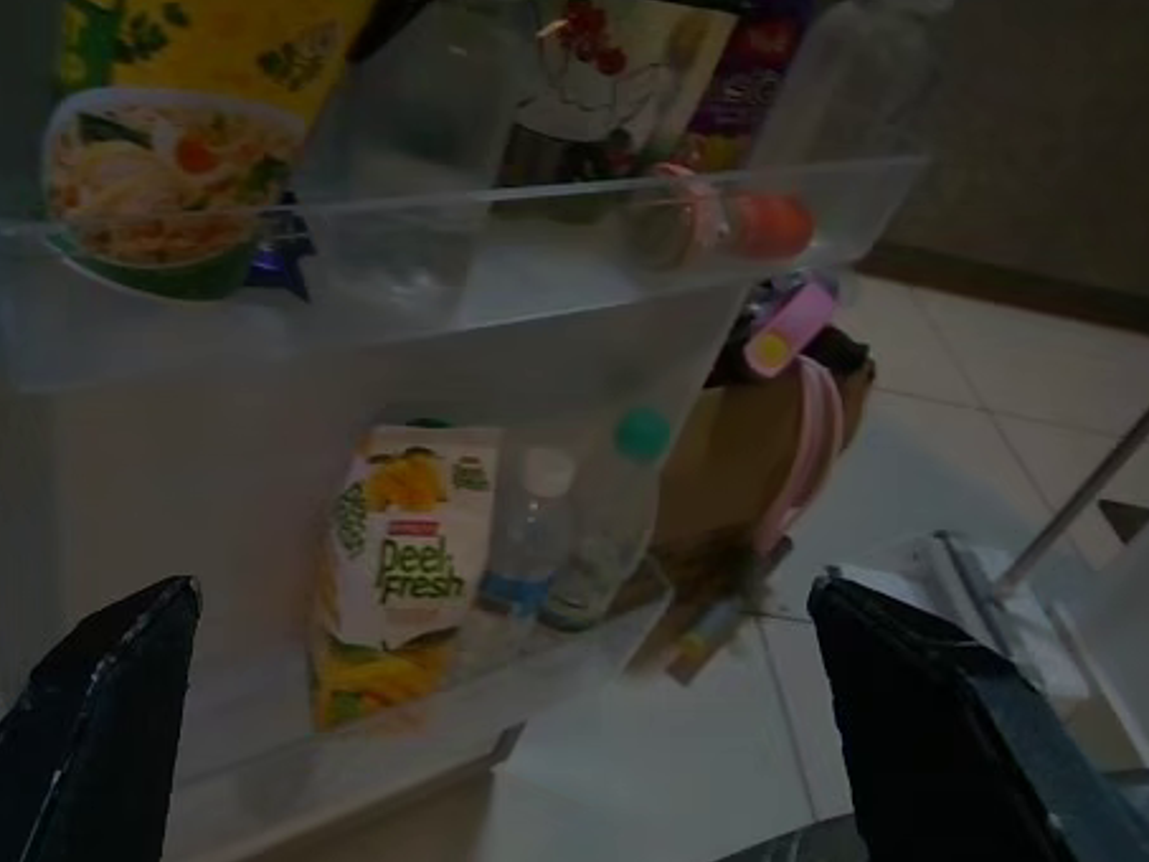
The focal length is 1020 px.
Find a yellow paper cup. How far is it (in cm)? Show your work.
Position in the image: (209, 34)
Endpoints: (64, 32), (301, 147)
Apparent size = √((301 − 64)² + (147 − 32)²) = 263 px
Real size ≈ 6.7 cm
Depth = focal length × real size / apparent size = 1020 × 6.7 / 263 = 26.0 cm
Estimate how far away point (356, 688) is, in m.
0.581
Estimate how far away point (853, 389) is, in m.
1.078
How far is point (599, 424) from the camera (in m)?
0.564
